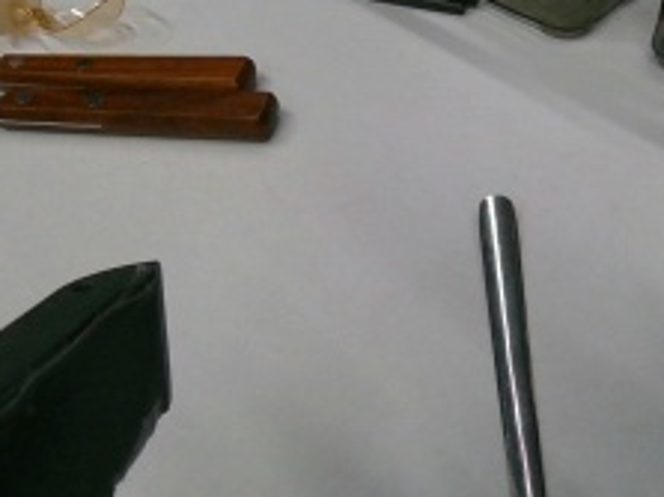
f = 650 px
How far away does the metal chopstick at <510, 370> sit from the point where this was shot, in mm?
The camera is 145 millimeters from the metal chopstick at <510, 370>.
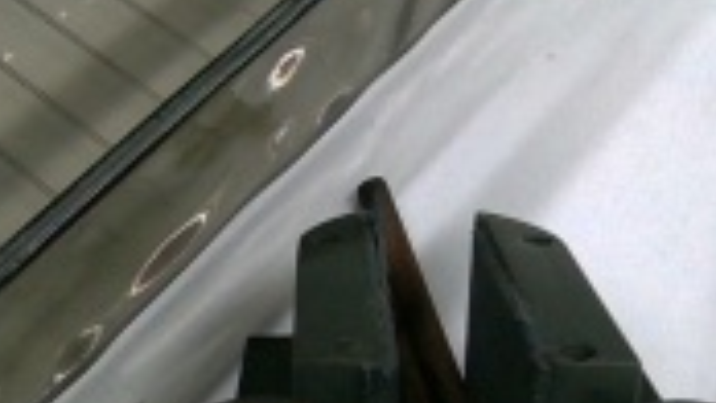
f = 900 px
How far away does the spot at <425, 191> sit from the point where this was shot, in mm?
The camera is 127 millimeters from the spot at <425, 191>.
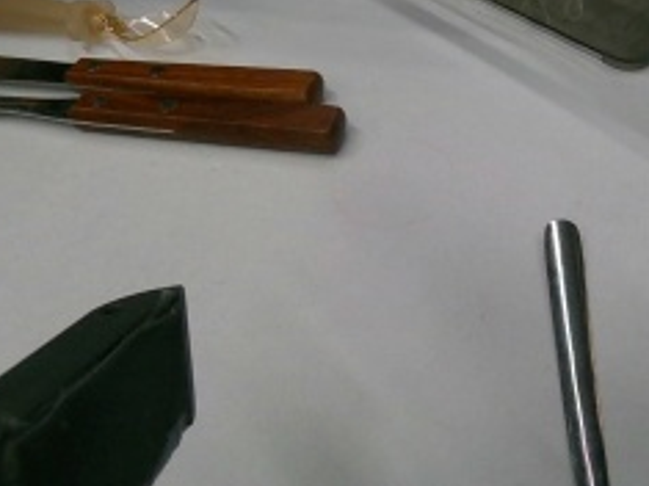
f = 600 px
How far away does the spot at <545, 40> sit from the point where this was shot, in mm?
The camera is 216 millimeters from the spot at <545, 40>.
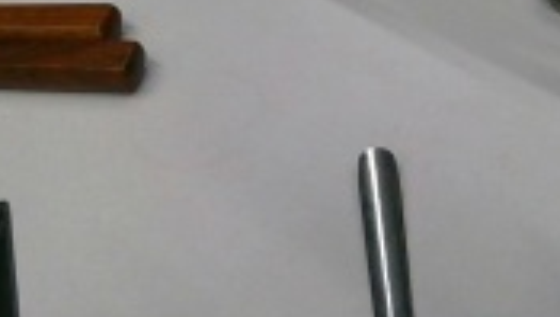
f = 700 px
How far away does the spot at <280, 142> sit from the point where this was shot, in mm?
The camera is 187 millimeters from the spot at <280, 142>.
